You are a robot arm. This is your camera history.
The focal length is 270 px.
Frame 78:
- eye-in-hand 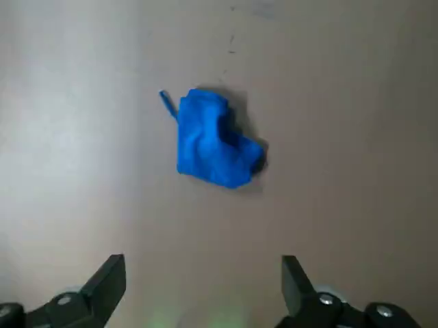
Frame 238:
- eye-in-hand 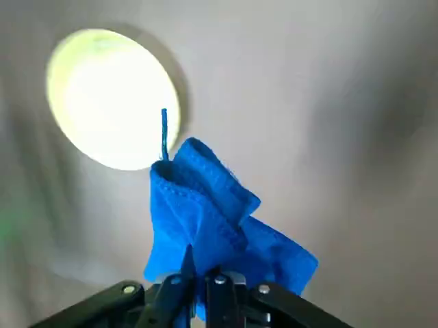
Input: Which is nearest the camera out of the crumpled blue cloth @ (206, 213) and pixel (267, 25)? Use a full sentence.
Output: In the depth comparison of the crumpled blue cloth @ (206, 213) and pixel (267, 25), the closer one is the crumpled blue cloth @ (206, 213).
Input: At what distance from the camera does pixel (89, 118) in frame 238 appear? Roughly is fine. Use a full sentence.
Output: Pixel (89, 118) in frame 238 has a depth from the camera of 15 in.
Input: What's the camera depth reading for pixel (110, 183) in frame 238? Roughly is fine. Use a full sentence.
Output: The distance between the lens and pixel (110, 183) in frame 238 is 17 in.
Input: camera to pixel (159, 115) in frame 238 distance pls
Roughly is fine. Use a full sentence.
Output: The distance between the lens and pixel (159, 115) in frame 238 is 14 in.
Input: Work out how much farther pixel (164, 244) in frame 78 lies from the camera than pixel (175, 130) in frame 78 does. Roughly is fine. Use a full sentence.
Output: Subtracting the depth of pixel (175, 130) in frame 78 from that of pixel (164, 244) in frame 78 gives 3 in.
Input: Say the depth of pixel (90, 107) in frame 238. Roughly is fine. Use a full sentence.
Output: Pixel (90, 107) in frame 238 is at a depth of 15 in.
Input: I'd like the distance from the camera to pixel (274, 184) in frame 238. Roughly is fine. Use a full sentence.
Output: Measured from the camera, pixel (274, 184) in frame 238 is 15 in away.
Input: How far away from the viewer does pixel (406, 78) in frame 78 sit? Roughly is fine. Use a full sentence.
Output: Pixel (406, 78) in frame 78 sits 15 in from the camera.
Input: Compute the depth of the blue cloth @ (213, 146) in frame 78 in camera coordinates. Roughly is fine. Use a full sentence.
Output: The estimated depth of the blue cloth @ (213, 146) in frame 78 from the camera is 15 in.
